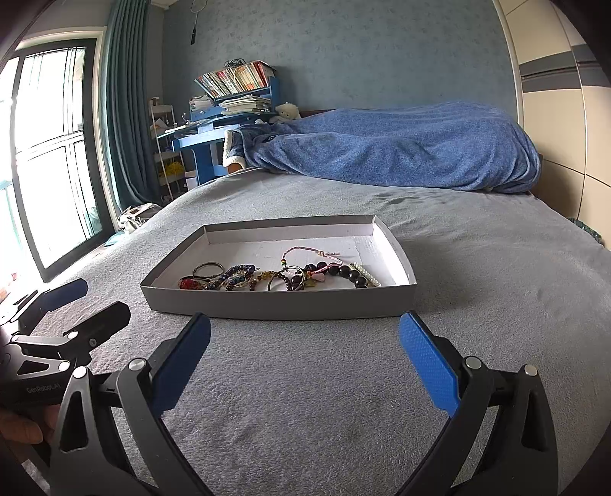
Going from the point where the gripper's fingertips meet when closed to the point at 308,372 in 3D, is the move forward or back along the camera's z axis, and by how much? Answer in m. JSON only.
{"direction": "forward", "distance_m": 0.034}

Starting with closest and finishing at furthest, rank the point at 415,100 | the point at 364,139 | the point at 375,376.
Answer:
the point at 375,376
the point at 364,139
the point at 415,100

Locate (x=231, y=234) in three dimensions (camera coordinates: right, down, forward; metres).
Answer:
(-0.120, -0.027, 0.385)

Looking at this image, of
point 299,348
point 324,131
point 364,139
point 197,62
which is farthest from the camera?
point 197,62

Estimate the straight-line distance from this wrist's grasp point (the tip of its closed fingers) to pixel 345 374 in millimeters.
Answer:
71

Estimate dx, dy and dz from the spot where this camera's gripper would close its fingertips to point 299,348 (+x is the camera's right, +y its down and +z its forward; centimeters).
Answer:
(-0.4, 4.6, 5.7)

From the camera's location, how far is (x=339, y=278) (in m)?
0.270

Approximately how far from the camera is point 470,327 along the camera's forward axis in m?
0.174

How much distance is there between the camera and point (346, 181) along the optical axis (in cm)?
86.7

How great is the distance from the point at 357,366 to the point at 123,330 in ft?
0.829

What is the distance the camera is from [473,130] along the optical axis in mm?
647

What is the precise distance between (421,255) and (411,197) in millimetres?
332

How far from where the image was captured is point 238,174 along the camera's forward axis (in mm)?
845

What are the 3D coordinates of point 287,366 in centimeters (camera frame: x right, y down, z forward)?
(-1.2, 9.1, 16.9)

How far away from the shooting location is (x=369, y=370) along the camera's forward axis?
0.158m

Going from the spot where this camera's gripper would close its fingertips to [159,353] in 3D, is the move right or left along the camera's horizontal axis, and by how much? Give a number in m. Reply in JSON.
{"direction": "left", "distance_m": 0.057}

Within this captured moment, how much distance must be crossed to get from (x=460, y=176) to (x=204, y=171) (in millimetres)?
1833

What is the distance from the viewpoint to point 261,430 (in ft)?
0.391

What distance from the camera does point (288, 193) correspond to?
0.670 meters

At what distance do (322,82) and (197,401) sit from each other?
1.838 metres

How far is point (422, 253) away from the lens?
0.314 metres

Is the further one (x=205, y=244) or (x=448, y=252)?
(x=205, y=244)

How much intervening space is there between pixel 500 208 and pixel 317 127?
3.063 ft

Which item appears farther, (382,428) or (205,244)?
(205,244)

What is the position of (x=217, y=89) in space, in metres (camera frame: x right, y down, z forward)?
(-0.651, -1.231, 1.406)

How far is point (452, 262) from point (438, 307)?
111mm

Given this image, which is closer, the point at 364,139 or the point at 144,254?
the point at 144,254
